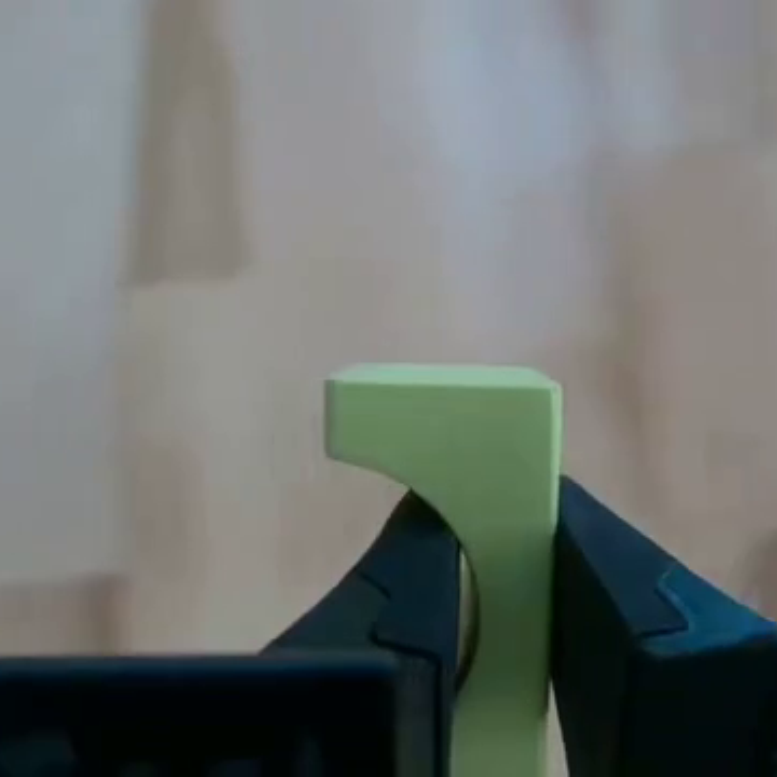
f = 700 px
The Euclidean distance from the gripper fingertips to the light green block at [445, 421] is 2.8 centimetres.
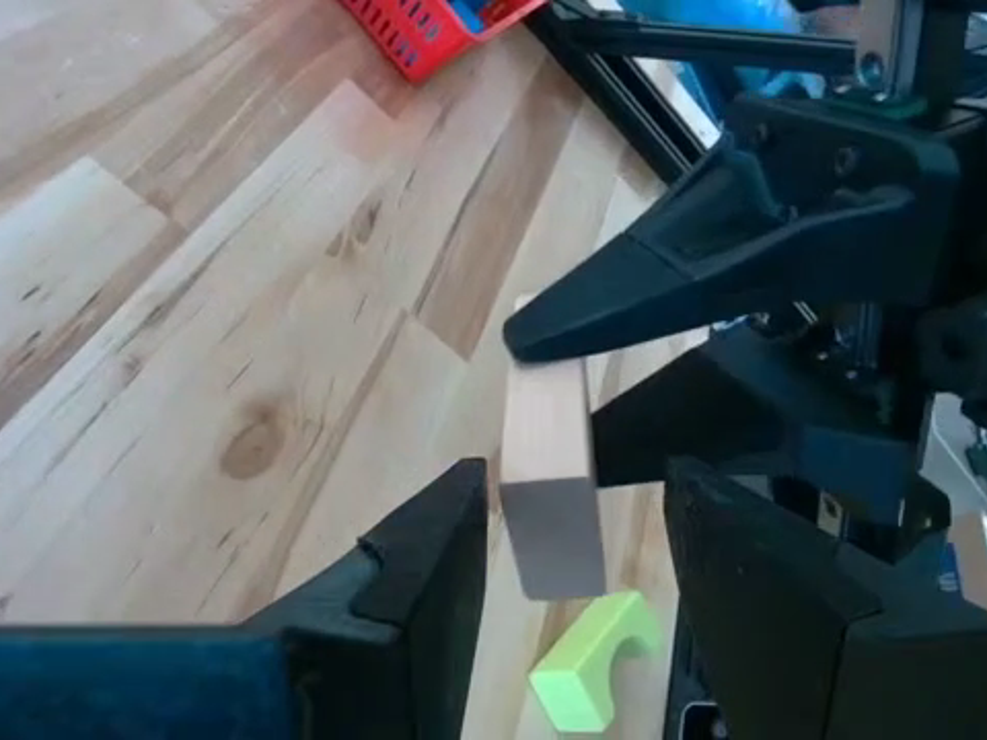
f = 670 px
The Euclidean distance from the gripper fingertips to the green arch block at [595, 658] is 20.8 centimetres.
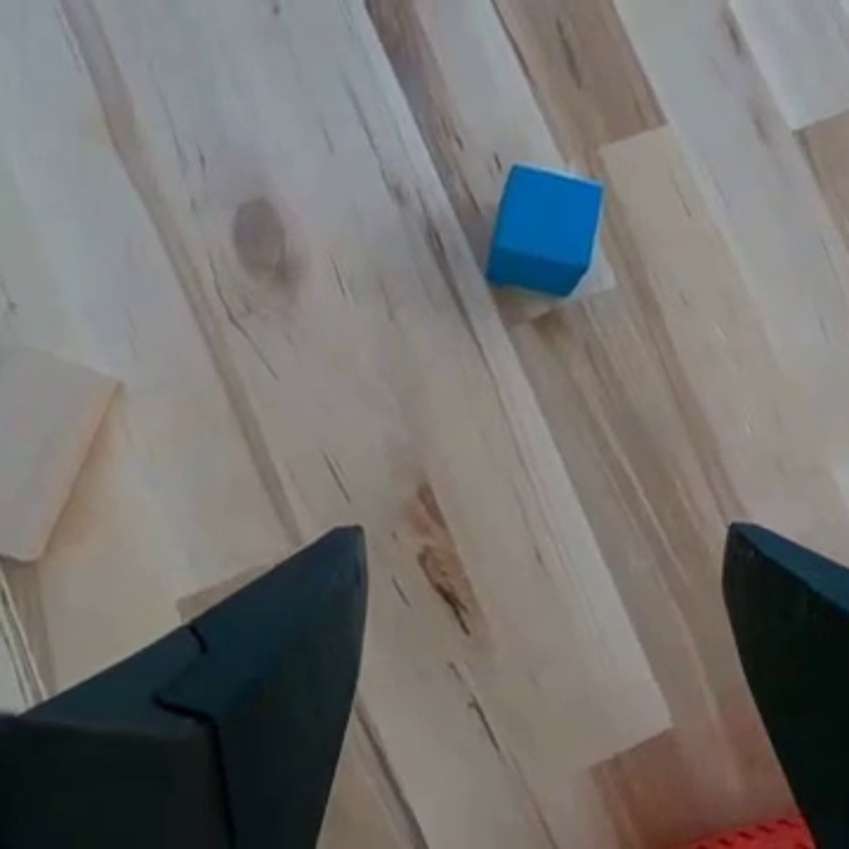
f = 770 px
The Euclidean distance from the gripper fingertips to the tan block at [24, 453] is 19.1 centimetres.
